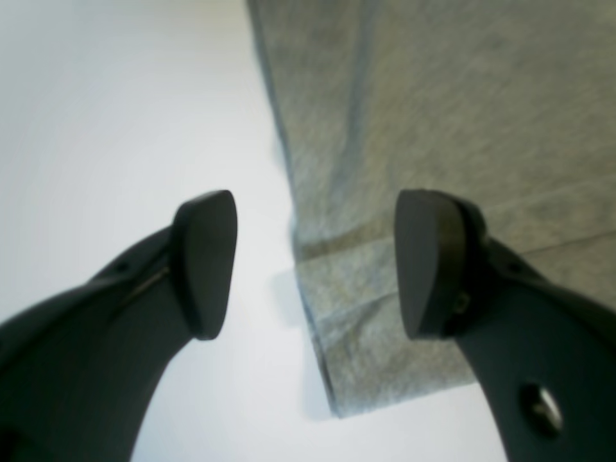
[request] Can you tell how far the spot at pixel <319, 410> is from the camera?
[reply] about 20.0 centimeters
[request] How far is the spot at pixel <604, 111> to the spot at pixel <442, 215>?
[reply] about 22.5 centimeters
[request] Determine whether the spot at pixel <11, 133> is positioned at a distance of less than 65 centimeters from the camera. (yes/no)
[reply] yes
